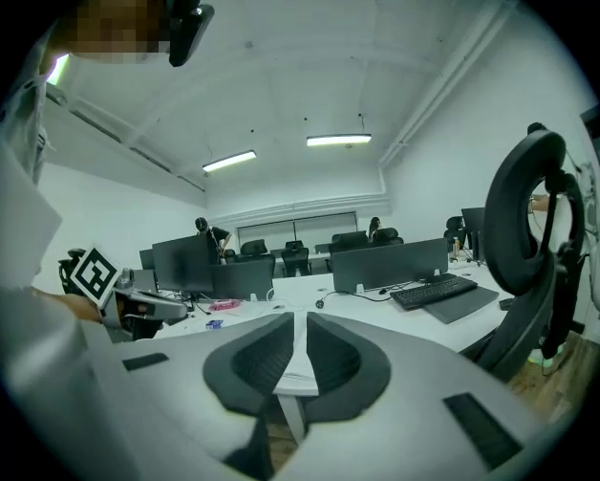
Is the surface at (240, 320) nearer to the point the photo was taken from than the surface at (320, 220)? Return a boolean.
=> True
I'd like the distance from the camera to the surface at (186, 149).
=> Roughly 2.5 m.
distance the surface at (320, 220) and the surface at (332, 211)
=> My estimate is 0.4 m.
